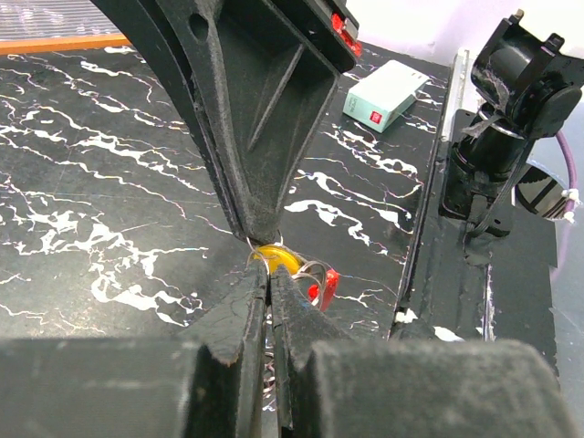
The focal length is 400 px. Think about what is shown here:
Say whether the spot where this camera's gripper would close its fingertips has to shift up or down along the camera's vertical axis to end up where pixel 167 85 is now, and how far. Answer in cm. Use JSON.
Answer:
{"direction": "up", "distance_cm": 7.2}

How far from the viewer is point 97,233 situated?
1.023 ft

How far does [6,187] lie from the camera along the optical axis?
326 mm

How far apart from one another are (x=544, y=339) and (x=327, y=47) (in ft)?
0.96

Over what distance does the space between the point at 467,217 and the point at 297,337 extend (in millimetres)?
357

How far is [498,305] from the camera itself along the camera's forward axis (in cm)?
33.2

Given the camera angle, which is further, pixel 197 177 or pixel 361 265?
pixel 197 177

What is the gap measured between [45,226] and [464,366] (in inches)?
13.71

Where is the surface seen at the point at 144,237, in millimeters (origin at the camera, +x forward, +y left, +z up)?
(317, 121, -15)

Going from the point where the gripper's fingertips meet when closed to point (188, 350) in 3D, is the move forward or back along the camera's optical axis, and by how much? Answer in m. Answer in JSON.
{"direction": "back", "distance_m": 0.116}

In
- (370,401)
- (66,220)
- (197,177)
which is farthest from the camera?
(197,177)

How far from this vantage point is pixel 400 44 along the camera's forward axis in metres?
0.67

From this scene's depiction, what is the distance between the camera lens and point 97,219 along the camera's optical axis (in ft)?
1.05

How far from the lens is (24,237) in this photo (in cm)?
29.8

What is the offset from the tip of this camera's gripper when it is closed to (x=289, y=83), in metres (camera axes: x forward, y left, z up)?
(0.019, -0.008, 0.077)

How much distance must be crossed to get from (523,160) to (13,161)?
0.47 metres

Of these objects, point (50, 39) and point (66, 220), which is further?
point (50, 39)

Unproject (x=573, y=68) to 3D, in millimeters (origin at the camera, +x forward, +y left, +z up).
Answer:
(331, -230, 123)

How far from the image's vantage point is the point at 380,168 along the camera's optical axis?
426mm

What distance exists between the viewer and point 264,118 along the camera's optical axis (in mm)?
153

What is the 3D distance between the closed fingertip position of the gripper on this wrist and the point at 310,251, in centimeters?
19.1

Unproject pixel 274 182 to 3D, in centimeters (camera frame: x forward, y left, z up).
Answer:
(15.9, 0.7, 1.4)

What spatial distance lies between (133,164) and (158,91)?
0.13m

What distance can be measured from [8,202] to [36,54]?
245 mm

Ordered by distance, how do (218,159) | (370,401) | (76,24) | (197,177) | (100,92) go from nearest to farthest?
(370,401) → (218,159) → (197,177) → (100,92) → (76,24)

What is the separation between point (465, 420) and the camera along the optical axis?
0.03 m
